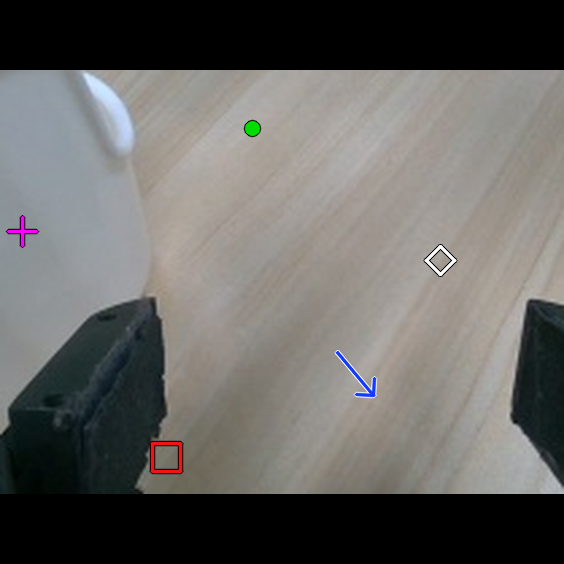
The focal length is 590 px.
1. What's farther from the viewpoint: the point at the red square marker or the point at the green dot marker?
point at the green dot marker
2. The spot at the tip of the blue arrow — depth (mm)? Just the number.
141
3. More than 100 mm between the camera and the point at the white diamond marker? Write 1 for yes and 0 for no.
1
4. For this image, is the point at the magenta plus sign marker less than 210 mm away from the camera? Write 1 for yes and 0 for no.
1
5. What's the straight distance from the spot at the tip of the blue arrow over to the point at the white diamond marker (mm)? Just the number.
43
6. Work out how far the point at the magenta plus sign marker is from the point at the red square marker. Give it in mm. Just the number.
66
